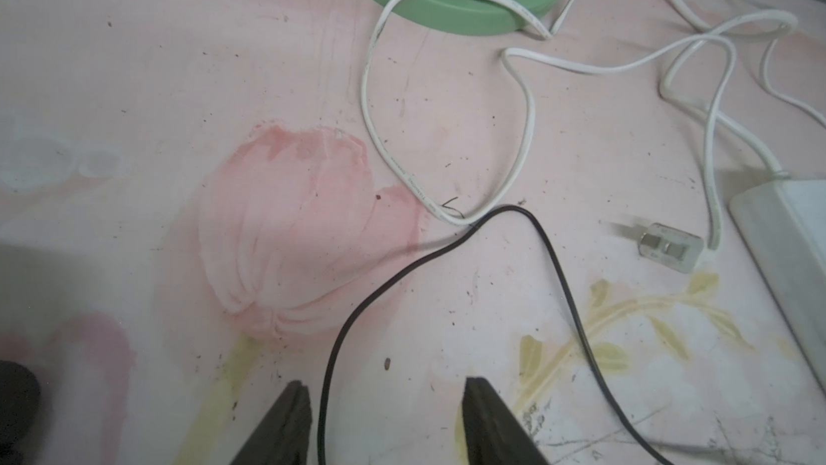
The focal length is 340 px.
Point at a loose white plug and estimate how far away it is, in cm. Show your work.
Location: (666, 249)
Opposite edges: (663, 264), (677, 229)
Apparent span = √((677 − 663)² + (264 − 229)²) = 38 px
Actual span ≈ 2.3 cm
Distance from the camera = focal length × actual span ÷ apparent span = 340 × 2.3 ÷ 38 = 20.6 cm
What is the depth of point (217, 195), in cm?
17.1
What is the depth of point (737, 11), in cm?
32.5
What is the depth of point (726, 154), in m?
0.24
